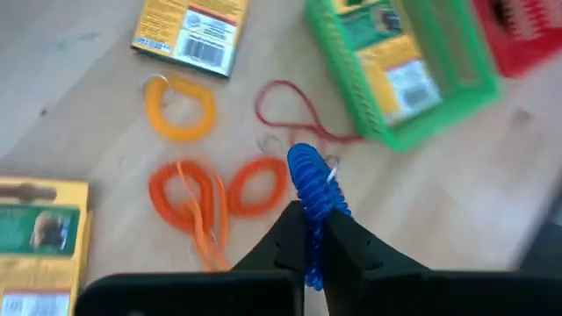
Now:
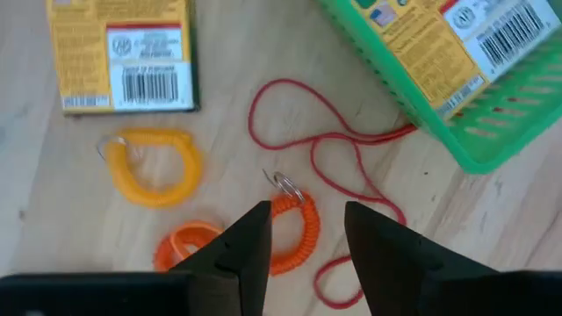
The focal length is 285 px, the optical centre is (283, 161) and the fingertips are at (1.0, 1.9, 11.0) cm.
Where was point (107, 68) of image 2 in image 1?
[178, 30]
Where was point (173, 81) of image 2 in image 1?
[220, 54]
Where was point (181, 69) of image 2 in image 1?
[227, 49]
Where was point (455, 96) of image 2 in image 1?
[388, 117]
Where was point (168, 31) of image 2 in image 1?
[227, 24]
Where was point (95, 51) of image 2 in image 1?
[174, 17]
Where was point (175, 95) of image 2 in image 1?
[218, 63]
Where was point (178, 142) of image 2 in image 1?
[205, 97]
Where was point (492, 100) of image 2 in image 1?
[407, 125]
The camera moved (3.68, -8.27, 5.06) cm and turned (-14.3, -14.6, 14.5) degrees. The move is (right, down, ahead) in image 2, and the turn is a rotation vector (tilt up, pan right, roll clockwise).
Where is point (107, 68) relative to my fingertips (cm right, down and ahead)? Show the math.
Match in image 1: (178, 30)
Lens distortion: small
With the camera's turn undone = (178, 30) rotated by (14.3, 14.6, -14.5) degrees = (206, -28)
Shift in x = 206 - 107 = 99 px
Pixels from centre = 206 - 283 = -77 px
Depth = (focal length × move right - pixels from centre × move ahead) / shift = (285 × 3.68 - (-77) × 5.06) / 99 = (1048.8 - (-389.62)) / 99 = 1438.42 / 99 = 14.5 cm
Right of the camera ≈ -9.1 cm
Down from the camera ≈ -4.8 cm
From the fingertips = (right, down, depth) - fingertips = (-9.1, -4.8, 14.5) - (1.0, 1.9, 11.0) = (-10.1, -6.7, 3.5) cm
Between the fingers? no
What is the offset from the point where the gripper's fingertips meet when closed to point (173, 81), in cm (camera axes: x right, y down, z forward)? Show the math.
Match in image 1: (220, 54)
Lens distortion: small
With the camera's turn undone = (220, 54) rotated by (14.3, 14.6, -14.5) degrees = (254, -18)
Shift in y = -18 - 81 = -99 px
Pixels from centre = -18 - 161 = -179 px
Depth = (focal length × move down - pixels from centre × move ahead) / shift = (285 × (-8.27) - (-179) × 5.06) / (-99) = (-2356.95 - (-905.74)) / (-99) = -1451.21 / (-99) = 14.7 cm
Right of the camera = (x - centre x) × depth / focal length = (173 - 283) × 14.7 / 285 = -5.7 cm
Down from the camera = (y - centre y) × depth / focal length = (81 - 161) × 14.7 / 285 = -4.1 cm
From the fingertips = (right, down, depth) - fingertips = (-5.7, -4.1, 14.7) - (1.0, 1.9, 11.0) = (-6.7, -6.0, 3.7) cm
Between the fingers? no
